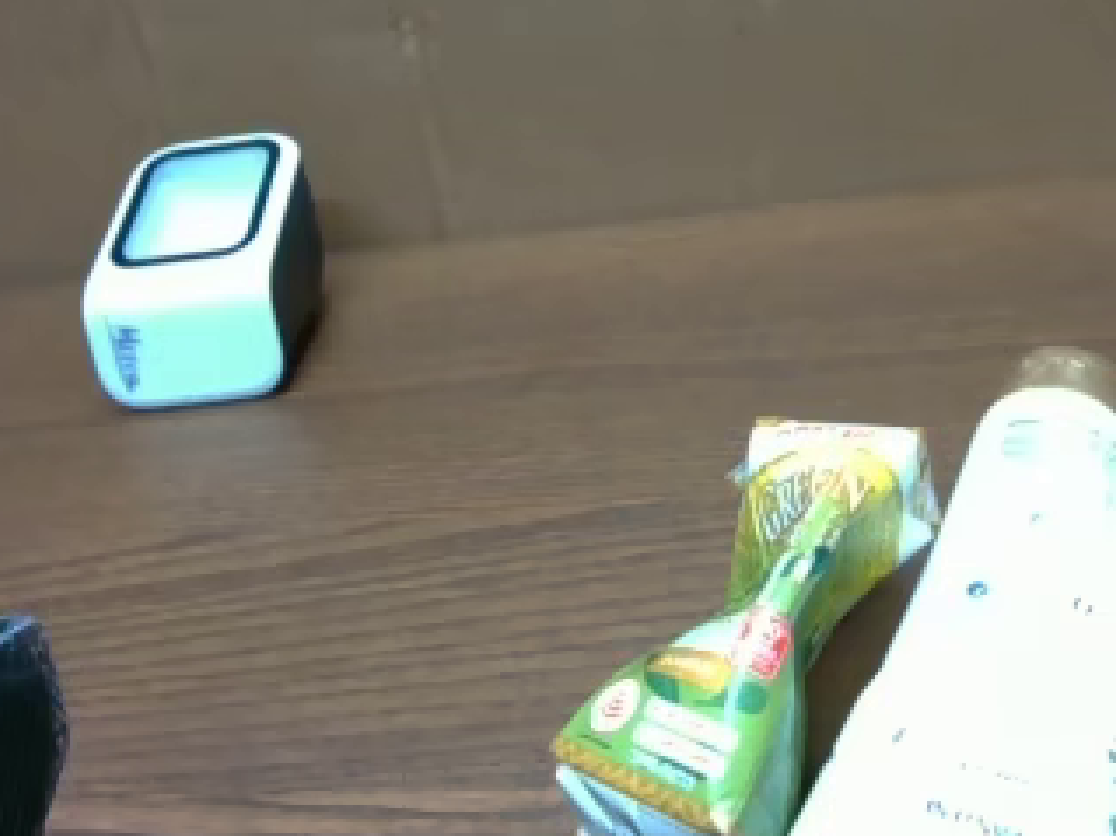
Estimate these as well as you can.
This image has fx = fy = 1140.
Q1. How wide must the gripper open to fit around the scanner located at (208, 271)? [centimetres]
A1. 11.2 cm

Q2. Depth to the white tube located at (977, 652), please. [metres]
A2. 0.281 m

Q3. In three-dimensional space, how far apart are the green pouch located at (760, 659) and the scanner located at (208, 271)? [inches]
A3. 13.2 in

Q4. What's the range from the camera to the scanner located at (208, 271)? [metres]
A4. 0.507 m

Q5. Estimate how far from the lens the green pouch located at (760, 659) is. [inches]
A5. 10.4 in

